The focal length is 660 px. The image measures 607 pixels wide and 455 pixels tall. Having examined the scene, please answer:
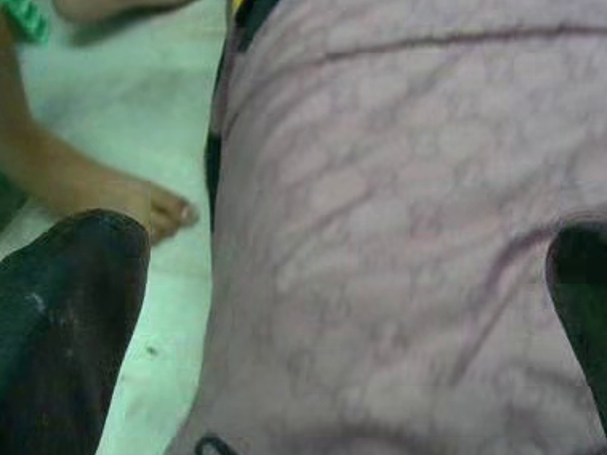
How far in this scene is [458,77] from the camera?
275 mm

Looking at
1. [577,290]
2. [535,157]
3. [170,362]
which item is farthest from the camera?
[170,362]

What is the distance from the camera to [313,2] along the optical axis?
0.33 metres

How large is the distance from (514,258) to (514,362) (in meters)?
0.04

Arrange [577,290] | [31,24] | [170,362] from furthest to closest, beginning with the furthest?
[31,24], [170,362], [577,290]

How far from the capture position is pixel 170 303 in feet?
2.30

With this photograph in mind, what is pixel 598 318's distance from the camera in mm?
87

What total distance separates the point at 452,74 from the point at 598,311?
20.5 cm

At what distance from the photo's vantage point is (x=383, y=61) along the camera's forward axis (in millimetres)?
288

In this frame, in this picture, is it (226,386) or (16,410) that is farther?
(226,386)

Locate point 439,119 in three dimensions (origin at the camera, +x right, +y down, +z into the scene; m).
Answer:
(0.055, -0.044, 0.263)

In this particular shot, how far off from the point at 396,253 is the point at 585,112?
99 millimetres

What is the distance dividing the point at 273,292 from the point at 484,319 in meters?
0.08

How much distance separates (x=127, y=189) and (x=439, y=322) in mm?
581

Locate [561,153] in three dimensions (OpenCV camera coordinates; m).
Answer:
(0.098, -0.028, 0.246)

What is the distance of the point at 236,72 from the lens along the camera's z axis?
362mm

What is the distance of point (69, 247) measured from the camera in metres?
0.08

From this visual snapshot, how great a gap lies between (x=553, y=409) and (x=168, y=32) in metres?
0.83

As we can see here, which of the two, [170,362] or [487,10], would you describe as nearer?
[487,10]

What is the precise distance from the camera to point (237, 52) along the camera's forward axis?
1.231ft

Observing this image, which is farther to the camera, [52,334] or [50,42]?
[50,42]

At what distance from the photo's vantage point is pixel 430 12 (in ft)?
1.00

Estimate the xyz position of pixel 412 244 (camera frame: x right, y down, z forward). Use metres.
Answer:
(0.038, 0.006, 0.231)
